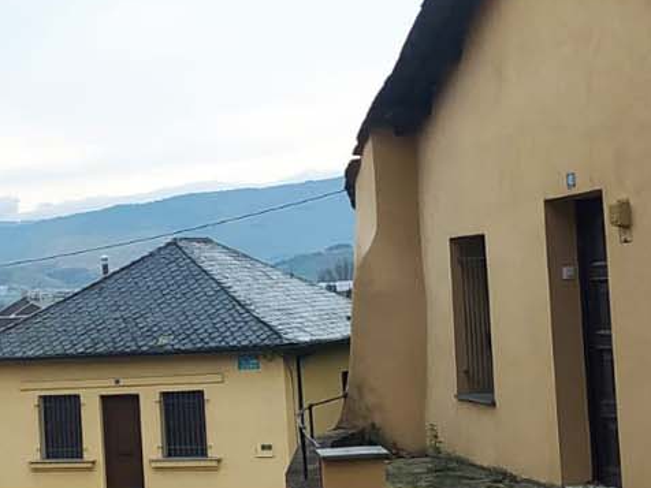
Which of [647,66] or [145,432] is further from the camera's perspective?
[145,432]

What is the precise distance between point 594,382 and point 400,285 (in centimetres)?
375

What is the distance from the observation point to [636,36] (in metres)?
10.2

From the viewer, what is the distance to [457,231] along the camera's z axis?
1404 centimetres

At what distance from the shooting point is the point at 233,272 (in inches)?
1356

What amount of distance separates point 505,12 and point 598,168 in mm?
2224

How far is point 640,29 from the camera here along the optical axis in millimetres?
10112

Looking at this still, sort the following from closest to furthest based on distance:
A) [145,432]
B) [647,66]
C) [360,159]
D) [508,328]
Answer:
1. [647,66]
2. [508,328]
3. [360,159]
4. [145,432]

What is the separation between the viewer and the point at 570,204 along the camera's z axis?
11.9 m

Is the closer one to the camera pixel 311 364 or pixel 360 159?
pixel 360 159

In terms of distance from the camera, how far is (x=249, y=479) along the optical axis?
2916cm

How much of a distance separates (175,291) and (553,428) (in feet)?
70.4

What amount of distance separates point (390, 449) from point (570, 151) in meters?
5.02

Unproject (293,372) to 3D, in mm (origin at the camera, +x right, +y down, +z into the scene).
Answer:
(-639, 2504, 29609)

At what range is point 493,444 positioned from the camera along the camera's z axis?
13.1 m

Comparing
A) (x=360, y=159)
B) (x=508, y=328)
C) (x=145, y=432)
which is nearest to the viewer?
(x=508, y=328)

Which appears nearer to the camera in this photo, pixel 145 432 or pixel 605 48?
pixel 605 48

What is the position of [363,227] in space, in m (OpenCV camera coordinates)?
(0.39, -0.18, 16.69)

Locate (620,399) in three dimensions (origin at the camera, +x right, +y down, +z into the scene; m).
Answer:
(2.02, 1.08, 10.84)

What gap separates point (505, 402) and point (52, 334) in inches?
785

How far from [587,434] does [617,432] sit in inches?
19.7

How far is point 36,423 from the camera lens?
99.8ft

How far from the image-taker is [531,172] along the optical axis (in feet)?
39.8
